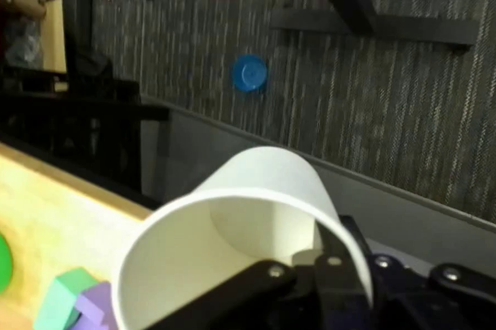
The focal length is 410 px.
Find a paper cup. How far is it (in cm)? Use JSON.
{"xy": [242, 222], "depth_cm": 21.6}
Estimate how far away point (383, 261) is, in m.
0.127
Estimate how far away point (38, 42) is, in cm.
144.4
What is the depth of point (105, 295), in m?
0.423
